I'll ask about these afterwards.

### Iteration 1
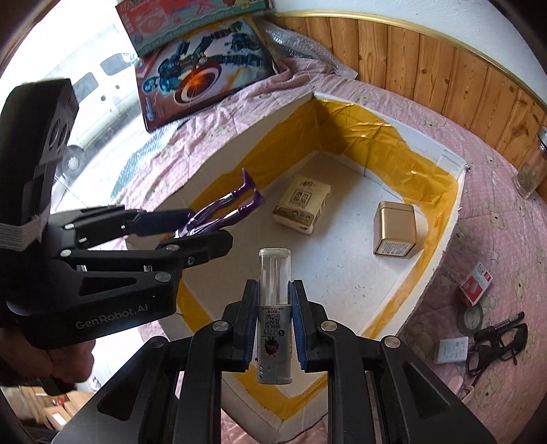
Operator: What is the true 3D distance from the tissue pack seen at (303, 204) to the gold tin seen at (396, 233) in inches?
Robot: 4.8
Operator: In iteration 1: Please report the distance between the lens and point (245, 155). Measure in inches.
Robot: 9.5

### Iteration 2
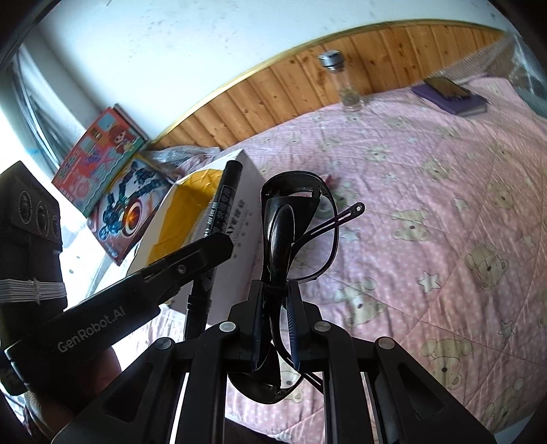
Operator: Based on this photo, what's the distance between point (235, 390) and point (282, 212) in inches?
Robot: 10.1

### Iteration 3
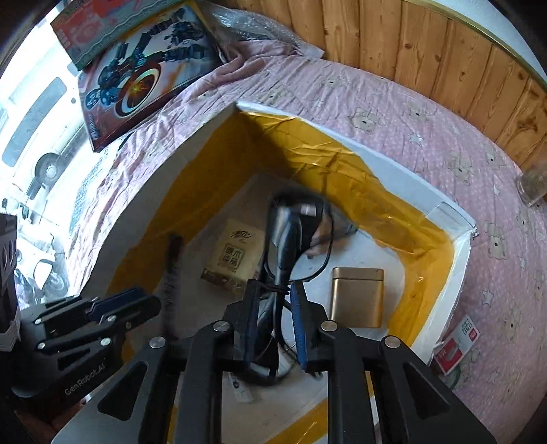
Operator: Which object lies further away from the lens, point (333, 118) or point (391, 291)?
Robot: point (333, 118)
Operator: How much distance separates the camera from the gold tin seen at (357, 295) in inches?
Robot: 6.3
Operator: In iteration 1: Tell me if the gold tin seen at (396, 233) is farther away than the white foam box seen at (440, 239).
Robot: Yep.
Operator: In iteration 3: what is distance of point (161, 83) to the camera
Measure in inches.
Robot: 14.6
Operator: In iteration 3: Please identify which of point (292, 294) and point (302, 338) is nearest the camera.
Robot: point (302, 338)
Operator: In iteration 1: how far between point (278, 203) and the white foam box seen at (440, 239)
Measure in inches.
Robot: 7.9
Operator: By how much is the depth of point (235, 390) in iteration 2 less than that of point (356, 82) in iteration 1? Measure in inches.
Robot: 9.6
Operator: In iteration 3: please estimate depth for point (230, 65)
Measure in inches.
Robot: 14.9
